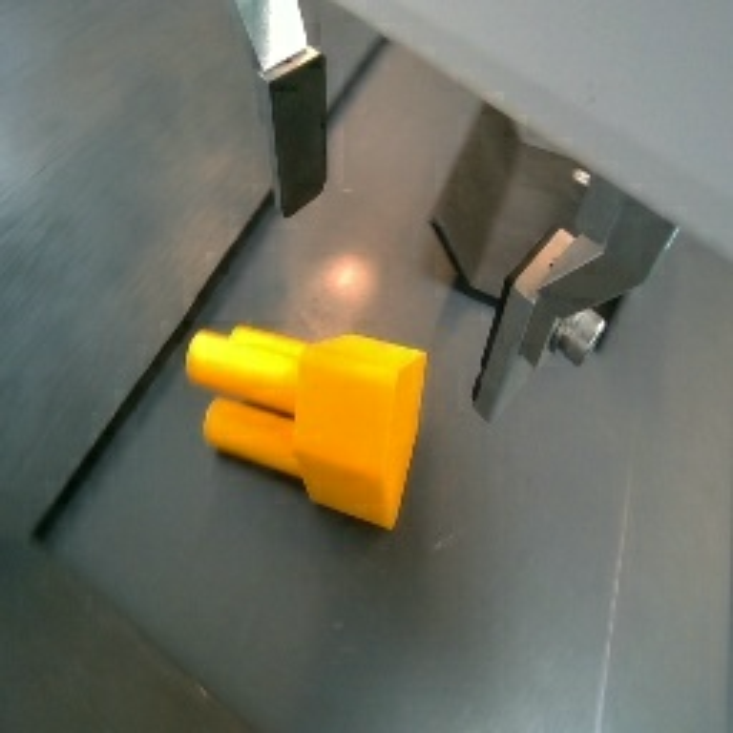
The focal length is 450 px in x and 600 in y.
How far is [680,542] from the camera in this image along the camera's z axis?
204mm

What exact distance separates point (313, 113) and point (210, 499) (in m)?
0.15

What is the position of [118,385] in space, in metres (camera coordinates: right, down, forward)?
(-0.129, 0.006, 0.241)

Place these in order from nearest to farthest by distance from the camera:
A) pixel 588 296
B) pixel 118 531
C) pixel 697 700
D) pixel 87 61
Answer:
pixel 588 296, pixel 697 700, pixel 118 531, pixel 87 61

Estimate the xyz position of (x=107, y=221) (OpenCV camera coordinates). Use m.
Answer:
(-0.139, -0.061, 0.247)

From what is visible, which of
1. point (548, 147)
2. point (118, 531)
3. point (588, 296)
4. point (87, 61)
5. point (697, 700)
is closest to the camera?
point (588, 296)

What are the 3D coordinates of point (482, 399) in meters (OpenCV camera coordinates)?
(0.034, 0.006, 0.124)

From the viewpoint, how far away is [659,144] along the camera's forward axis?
5.3 cm

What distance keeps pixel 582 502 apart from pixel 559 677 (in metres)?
0.06

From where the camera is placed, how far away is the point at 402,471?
203 millimetres

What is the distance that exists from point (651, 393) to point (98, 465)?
29.7 cm

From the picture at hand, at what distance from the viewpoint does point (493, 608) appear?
196 mm

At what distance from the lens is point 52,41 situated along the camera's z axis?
0.24 metres

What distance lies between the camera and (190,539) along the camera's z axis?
0.22m

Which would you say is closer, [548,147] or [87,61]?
[87,61]

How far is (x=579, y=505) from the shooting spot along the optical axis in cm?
21.4

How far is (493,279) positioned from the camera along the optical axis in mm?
271

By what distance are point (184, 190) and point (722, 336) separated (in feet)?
1.06

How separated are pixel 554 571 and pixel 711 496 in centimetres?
8.5

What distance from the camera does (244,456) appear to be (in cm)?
22.3

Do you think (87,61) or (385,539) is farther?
(87,61)

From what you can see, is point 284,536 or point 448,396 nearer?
point 284,536

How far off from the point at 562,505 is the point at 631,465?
41mm
